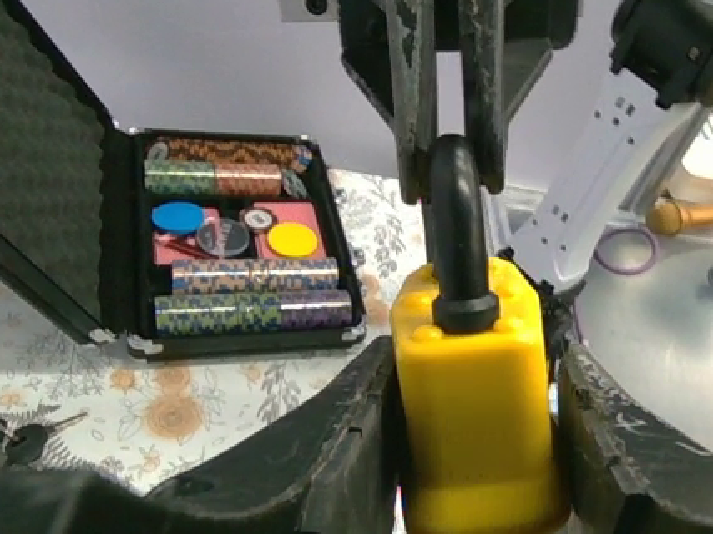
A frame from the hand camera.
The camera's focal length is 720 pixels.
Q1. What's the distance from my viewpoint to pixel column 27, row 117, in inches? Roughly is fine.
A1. 26 inches.

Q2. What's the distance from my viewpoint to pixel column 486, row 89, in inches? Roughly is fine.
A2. 5 inches.

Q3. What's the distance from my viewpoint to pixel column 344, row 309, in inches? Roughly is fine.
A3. 27 inches.

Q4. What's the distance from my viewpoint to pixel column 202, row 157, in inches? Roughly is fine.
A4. 32 inches.

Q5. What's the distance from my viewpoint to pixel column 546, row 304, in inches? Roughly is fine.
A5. 24 inches.

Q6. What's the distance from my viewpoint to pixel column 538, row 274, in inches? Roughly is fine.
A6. 24 inches.

